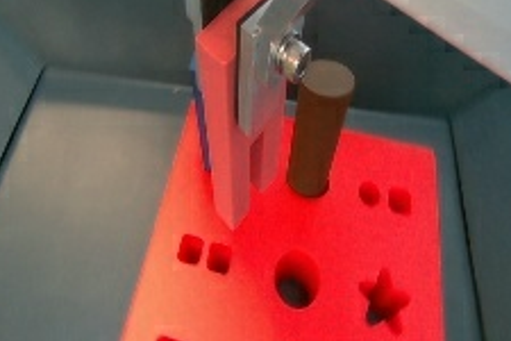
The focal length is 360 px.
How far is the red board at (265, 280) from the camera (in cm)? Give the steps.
Real size ≈ 23.3 cm
Edge pixels: (141, 280), (439, 280)
Apparent size = 439 - 141 = 298 px
Depth = focal length × real size / apparent size = 360 × 23.3 / 298 = 28.1 cm
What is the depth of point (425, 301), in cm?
26.6
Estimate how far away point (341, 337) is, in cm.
25.9
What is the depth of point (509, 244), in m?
0.302
